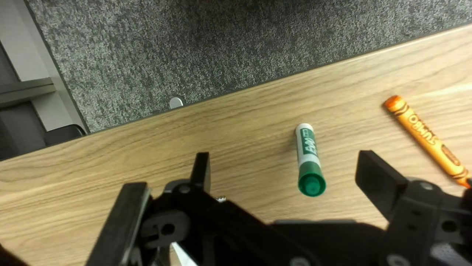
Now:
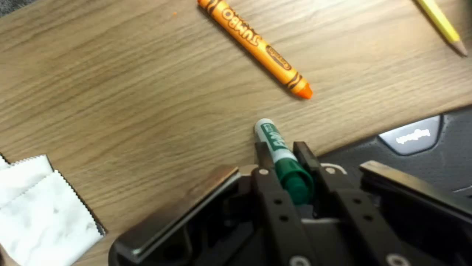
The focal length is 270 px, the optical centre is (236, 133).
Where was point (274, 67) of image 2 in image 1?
[444, 161]
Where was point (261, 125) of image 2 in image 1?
hidden
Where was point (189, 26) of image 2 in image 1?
[370, 119]
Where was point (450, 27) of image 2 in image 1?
out of view
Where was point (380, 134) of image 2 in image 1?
out of view
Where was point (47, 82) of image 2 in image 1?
[241, 146]
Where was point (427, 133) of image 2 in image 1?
out of view
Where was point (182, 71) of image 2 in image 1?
[355, 151]
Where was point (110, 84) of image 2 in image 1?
[292, 153]
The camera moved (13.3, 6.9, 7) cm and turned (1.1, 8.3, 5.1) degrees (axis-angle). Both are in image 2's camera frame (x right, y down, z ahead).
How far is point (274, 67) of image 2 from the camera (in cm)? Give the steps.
Same point in image 1: (444, 161)
Lens distortion: small
With the camera's turn undone = (444, 161) rotated by (-1.1, -8.3, -5.1) degrees = (390, 148)
Shift in x = 390 - 274 = 116 px
Pixels from centre = 390 - 236 = 154 px
Depth = (focal length × move right - pixels from centre × move ahead) / shift = (270 × 13.3 - 154 × 7) / 116 = (3591 - 1078) / 116 = 2513 / 116 = 21.7 cm
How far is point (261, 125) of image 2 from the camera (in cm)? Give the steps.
Same point in image 1: hidden, so can't triangulate
Estimated depth ≈ 22.6 cm
